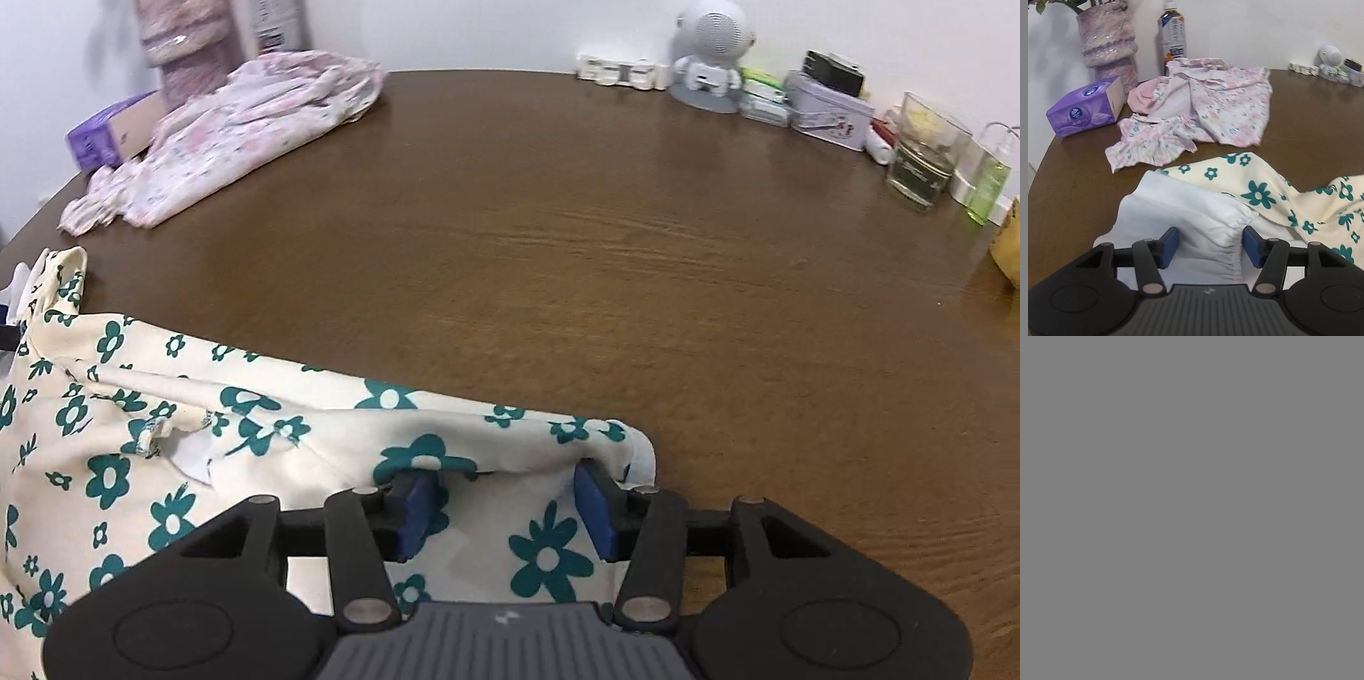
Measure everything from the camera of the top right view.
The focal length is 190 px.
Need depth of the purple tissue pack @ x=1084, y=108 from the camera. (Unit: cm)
Approx. 27.8 centimetres

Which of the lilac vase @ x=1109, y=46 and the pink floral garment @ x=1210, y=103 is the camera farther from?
The lilac vase

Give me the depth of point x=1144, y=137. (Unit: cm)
Approx. 25.2 centimetres

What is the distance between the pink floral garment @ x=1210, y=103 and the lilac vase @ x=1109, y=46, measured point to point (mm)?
Approx. 268 millimetres

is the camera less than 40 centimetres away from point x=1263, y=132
Yes

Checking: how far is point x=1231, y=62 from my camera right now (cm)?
Approx. 50.7 centimetres

